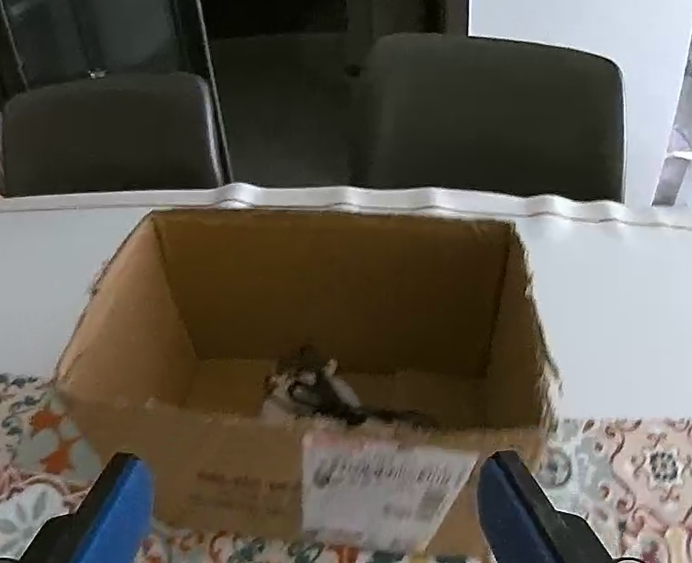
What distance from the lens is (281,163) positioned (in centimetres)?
209.9

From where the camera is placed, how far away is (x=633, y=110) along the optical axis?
134.9 cm

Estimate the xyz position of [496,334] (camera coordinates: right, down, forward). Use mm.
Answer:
(101, 34, 363)

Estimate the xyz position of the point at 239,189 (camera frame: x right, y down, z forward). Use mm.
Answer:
(-124, -108, 644)

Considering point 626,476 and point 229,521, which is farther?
point 626,476

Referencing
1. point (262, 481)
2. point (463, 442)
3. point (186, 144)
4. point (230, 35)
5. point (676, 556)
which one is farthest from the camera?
point (230, 35)

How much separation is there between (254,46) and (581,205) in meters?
3.056

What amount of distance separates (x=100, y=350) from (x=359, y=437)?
16.1cm

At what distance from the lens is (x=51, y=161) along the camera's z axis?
72.0 cm

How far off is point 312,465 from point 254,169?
1.943 metres

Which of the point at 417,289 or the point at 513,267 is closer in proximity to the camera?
the point at 513,267

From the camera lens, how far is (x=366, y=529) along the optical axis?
28.9cm

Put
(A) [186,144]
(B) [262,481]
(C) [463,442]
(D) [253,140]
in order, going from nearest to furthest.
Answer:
(C) [463,442] → (B) [262,481] → (A) [186,144] → (D) [253,140]

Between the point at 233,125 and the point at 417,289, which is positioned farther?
the point at 233,125

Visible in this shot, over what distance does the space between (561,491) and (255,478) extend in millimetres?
220

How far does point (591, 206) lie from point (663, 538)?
1.283 feet

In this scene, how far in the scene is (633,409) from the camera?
15.54 inches

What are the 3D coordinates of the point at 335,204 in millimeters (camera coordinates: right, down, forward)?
(-12, -85, 616)

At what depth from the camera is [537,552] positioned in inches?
3.28

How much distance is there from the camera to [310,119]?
2.381m

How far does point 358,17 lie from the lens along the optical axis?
1526 millimetres

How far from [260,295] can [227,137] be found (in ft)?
6.781

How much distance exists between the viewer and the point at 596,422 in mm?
389
